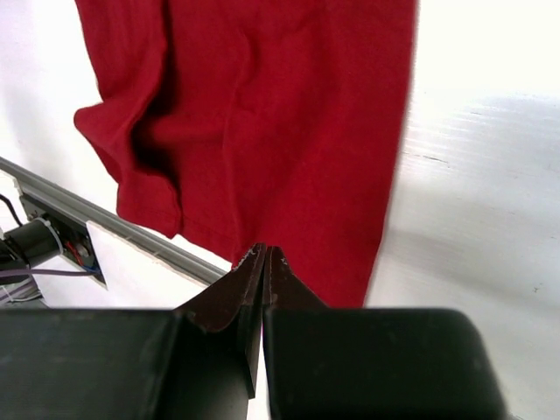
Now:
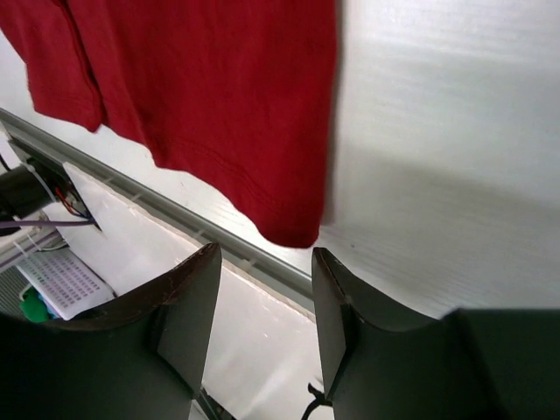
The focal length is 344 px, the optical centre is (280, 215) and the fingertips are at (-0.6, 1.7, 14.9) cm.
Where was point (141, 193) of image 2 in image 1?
[159, 251]
